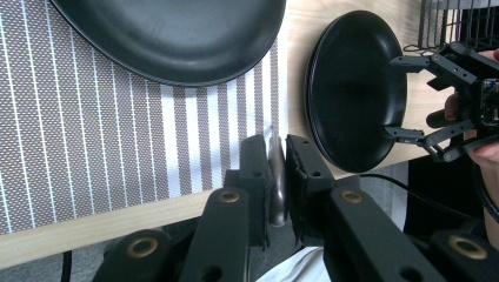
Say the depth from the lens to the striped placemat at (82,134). 8.0 inches
